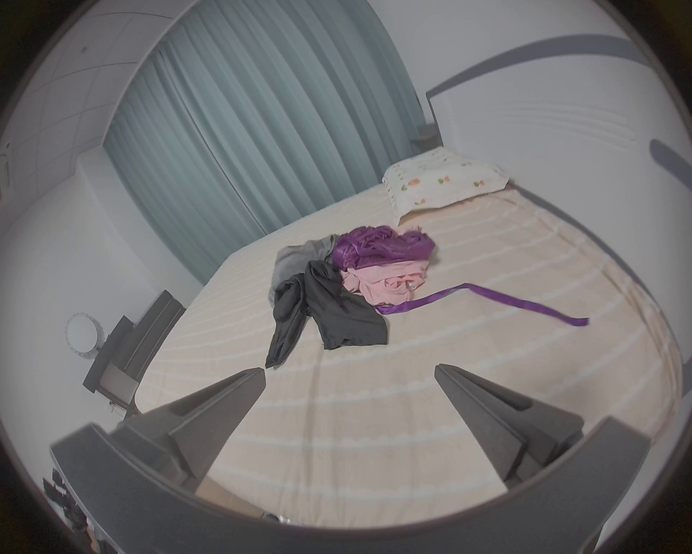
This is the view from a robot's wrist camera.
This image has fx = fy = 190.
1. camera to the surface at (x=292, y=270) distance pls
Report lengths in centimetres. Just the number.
57.7
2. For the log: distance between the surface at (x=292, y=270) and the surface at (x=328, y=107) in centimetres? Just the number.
133.2
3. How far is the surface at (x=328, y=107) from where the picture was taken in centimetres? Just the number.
108.1
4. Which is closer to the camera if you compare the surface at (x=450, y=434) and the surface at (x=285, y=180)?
surface at (x=450, y=434)
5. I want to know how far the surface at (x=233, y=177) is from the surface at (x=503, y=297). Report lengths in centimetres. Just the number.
201.5
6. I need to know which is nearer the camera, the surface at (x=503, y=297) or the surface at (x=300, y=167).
surface at (x=503, y=297)
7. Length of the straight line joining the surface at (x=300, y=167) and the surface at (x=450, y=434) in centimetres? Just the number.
173.3
